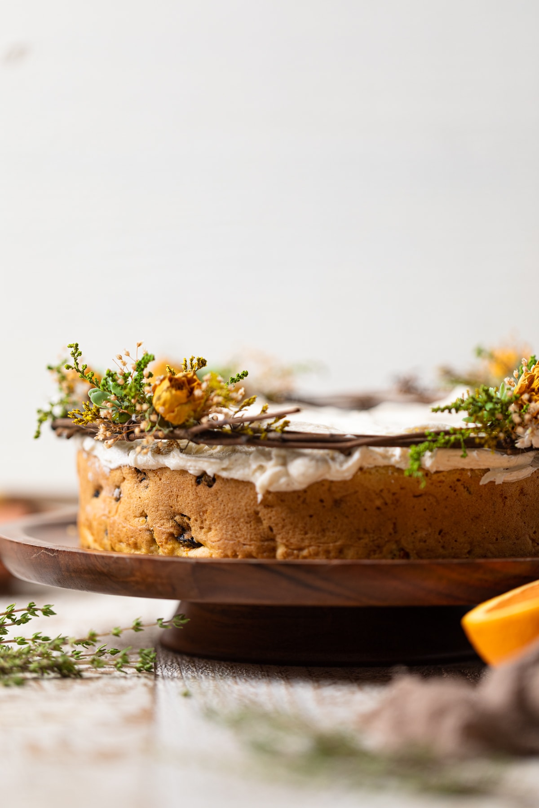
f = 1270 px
will need to grip the yellow dried rose located at x=178, y=397, how wide is it
Report lengths in centimetres. -> 2.5 cm
What does the yellow wildflower sprig located at x=148, y=398 measure lengthwise? Report lengths in centimetres. -> 11.2 cm
Need the wooden pedestal base of stand's length. Report lengths in centimetres. -> 14.6 cm
